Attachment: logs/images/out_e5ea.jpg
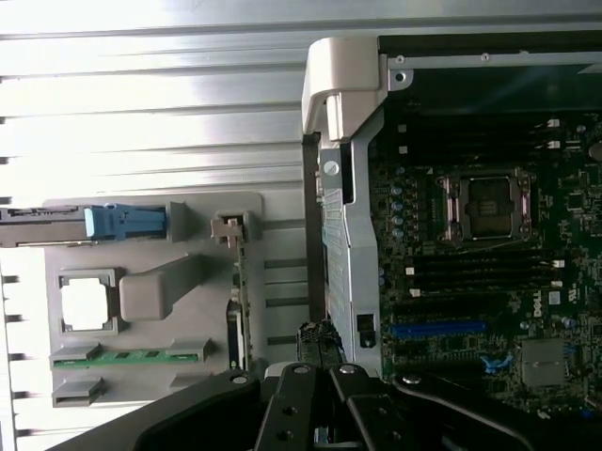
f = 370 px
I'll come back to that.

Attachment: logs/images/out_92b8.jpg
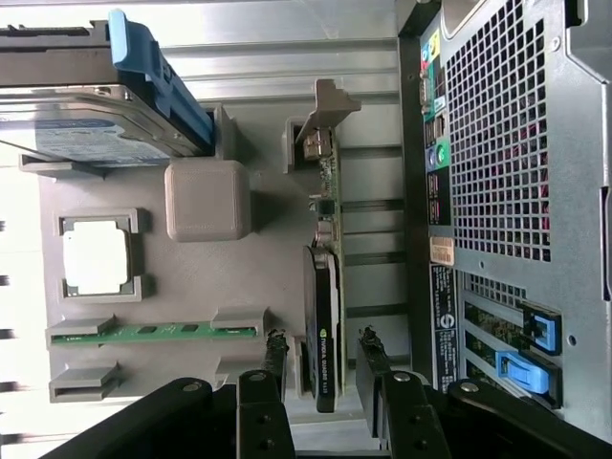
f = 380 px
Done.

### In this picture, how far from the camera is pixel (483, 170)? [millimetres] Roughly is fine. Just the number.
188

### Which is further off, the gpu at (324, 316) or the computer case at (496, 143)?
gpu

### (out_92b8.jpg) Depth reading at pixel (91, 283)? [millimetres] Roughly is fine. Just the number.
256

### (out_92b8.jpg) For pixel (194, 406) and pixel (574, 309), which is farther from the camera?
pixel (574, 309)

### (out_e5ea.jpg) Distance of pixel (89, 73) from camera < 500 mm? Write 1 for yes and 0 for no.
1

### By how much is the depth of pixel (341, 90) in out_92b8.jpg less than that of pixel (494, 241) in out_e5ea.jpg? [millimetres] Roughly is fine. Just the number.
211

